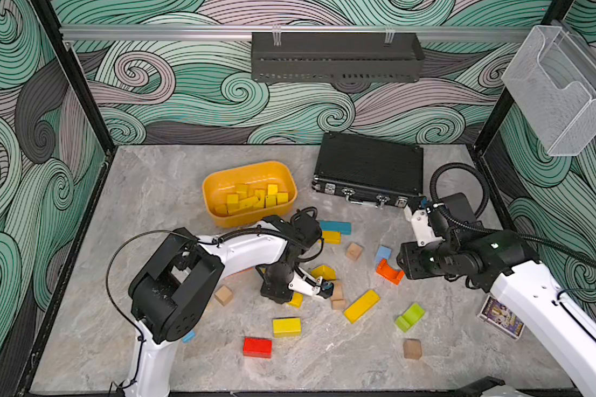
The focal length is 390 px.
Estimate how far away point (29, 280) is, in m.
0.891
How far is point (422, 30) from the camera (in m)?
0.971
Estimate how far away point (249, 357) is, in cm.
83.4
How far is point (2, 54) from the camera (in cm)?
79.7
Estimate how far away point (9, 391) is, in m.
0.822
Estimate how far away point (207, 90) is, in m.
1.128
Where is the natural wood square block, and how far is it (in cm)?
(353, 251), 97.3 cm
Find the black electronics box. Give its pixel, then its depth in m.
(343, 160), 1.153 m
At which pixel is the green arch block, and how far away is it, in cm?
(408, 319), 86.7 cm
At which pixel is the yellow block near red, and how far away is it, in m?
(281, 327), 0.848 m
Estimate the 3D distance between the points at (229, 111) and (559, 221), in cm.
91.0
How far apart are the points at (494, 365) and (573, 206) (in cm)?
40.9
